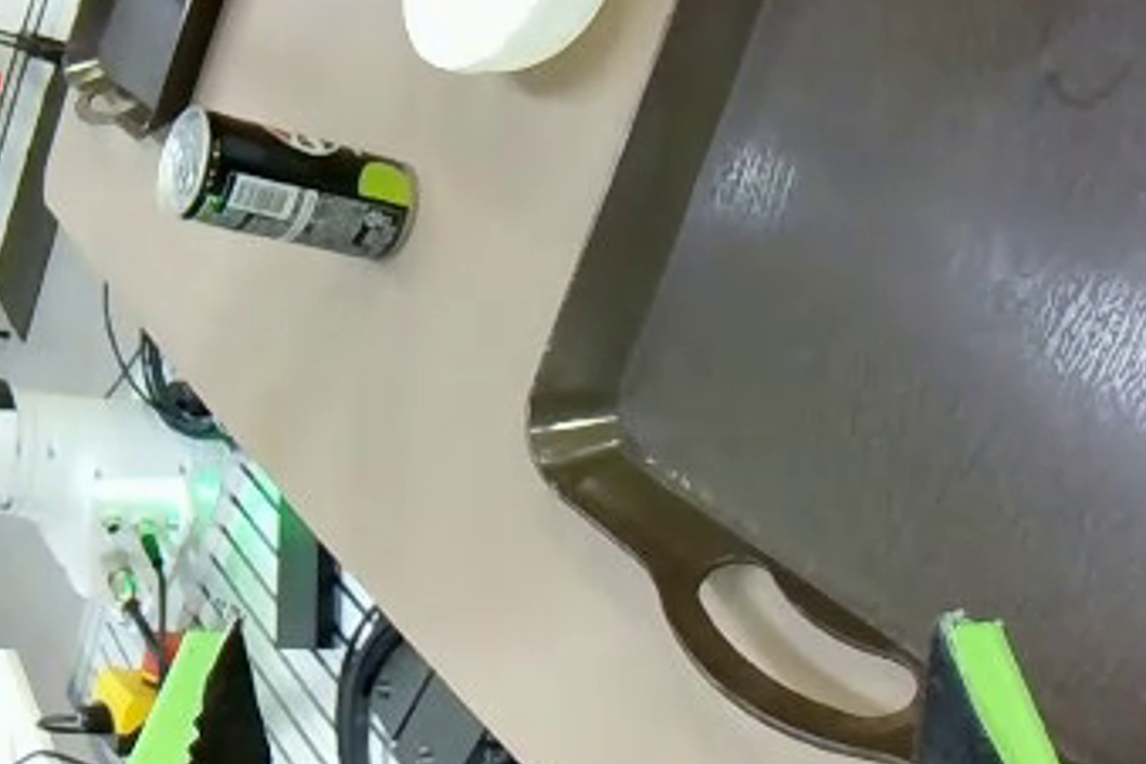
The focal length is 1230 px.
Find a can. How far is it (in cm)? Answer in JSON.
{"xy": [238, 174], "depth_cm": 52.5}
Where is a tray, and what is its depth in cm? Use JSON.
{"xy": [1019, 275], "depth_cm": 33.9}
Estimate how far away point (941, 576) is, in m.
0.341
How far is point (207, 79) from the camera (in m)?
0.832
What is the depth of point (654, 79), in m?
0.434
